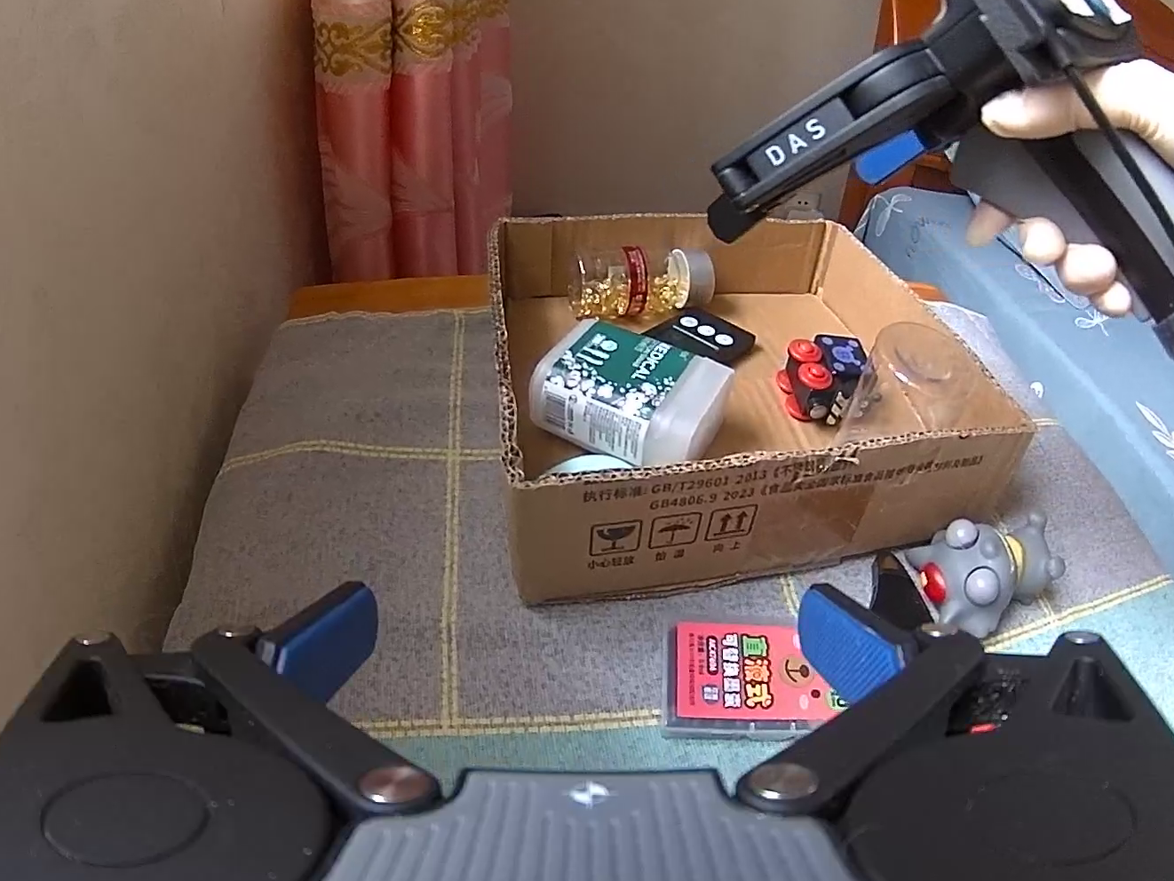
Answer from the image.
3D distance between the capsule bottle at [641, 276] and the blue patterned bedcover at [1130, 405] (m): 0.694
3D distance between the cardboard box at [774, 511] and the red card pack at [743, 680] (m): 0.070
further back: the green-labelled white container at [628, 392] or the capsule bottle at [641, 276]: capsule bottle
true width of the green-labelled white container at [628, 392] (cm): 8.9
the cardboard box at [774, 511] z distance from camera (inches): 10.3
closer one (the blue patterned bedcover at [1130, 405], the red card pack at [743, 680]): red card pack
